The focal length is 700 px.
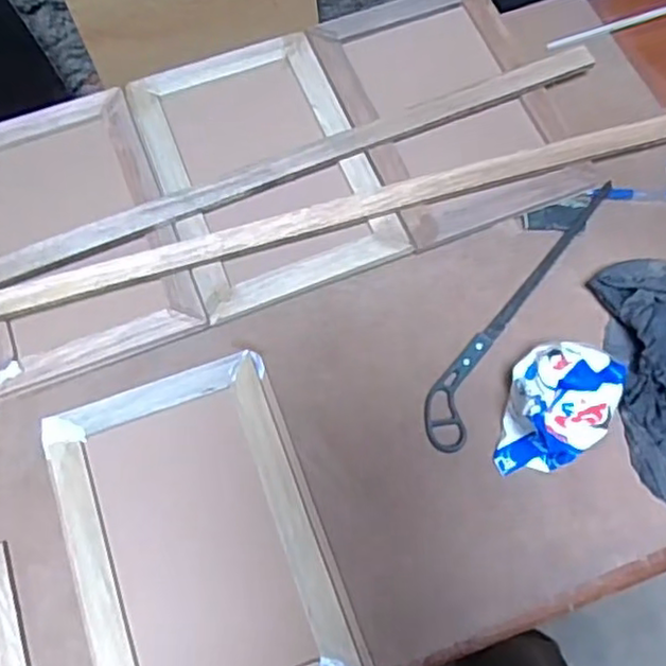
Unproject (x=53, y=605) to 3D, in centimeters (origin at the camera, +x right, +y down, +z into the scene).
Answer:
(-23.0, 22.4, 57.8)

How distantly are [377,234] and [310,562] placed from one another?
0.312 meters

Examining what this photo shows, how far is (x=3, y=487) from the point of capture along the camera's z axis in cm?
61.9

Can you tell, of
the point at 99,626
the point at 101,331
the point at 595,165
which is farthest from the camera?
the point at 595,165

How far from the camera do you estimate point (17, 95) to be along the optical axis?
1014 mm

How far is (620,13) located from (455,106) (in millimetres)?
269

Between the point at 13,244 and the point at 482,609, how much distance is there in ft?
1.839

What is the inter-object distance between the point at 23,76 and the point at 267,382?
25.78 inches

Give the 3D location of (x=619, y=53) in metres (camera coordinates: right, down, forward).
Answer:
(0.319, -0.311, 0.783)

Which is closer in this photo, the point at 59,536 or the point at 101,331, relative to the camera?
the point at 59,536

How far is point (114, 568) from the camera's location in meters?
0.588

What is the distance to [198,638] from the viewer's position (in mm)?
607

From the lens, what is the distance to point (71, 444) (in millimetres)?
626

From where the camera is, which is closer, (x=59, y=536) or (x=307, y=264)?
(x=59, y=536)

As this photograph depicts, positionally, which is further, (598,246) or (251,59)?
(251,59)

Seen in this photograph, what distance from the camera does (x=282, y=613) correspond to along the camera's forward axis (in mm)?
644

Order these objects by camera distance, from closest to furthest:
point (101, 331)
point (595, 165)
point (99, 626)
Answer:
point (99, 626), point (101, 331), point (595, 165)

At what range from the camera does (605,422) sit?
614mm

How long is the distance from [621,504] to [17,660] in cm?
51.6

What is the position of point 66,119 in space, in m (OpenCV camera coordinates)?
(-0.287, -0.230, 0.758)

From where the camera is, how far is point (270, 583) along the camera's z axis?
0.650m

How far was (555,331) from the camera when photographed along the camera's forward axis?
26.29 inches

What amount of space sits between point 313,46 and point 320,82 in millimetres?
53
